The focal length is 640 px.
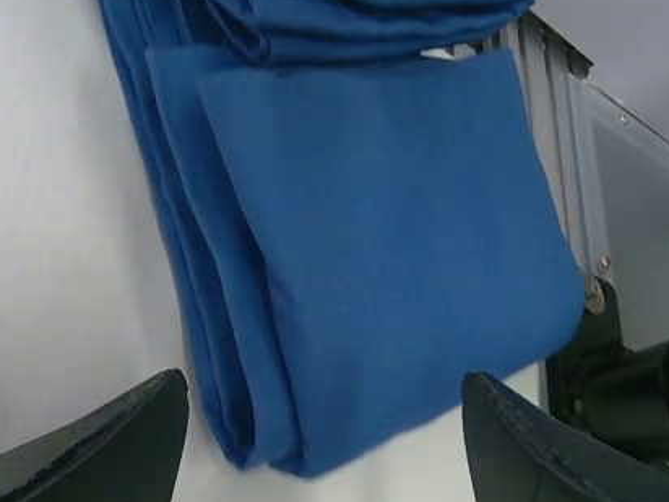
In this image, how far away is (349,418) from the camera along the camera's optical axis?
0.710 ft

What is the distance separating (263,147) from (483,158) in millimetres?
115

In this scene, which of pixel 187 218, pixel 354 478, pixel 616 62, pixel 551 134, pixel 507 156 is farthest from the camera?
pixel 616 62

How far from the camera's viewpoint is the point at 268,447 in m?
0.206

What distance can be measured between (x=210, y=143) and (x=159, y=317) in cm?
7.0

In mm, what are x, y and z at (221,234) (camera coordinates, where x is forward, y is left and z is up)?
(214, 37, 5)

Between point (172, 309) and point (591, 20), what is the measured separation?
41.1cm

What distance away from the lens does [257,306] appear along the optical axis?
20.9 cm

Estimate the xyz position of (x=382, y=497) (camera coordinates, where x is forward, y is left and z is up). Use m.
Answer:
(0.269, -0.021, -0.107)

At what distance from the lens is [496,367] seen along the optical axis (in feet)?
0.885

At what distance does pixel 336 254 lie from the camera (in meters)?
0.217

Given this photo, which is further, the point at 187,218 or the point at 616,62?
the point at 616,62

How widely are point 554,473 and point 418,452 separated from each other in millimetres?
217

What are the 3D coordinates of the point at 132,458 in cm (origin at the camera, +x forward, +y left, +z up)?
(10.9, 3.5, -3.6)

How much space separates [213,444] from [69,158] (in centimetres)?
12.3

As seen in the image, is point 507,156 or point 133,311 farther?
point 507,156

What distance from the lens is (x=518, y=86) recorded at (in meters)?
0.305

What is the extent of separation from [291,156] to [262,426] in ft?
0.290

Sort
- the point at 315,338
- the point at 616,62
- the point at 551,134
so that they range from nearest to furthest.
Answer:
the point at 315,338, the point at 551,134, the point at 616,62

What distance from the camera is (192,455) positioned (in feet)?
0.755

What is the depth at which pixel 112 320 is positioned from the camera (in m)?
0.235

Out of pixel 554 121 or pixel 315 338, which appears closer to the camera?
pixel 315 338

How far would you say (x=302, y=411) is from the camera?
205 mm
